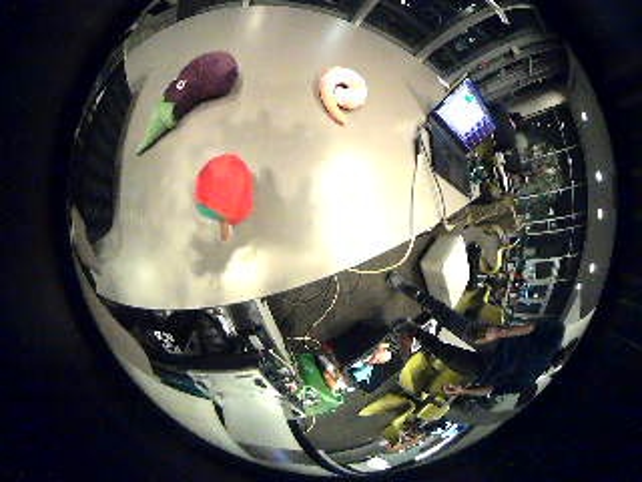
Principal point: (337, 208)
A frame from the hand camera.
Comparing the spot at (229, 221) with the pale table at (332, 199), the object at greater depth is the pale table at (332, 199).
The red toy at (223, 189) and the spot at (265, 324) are 23 inches apart.
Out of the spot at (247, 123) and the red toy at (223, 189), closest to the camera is the red toy at (223, 189).
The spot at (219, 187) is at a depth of 5 inches.
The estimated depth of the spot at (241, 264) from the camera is 7 inches.
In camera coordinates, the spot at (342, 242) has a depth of 10 inches.
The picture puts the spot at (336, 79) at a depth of 11 inches.
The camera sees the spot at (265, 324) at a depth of 17 inches.
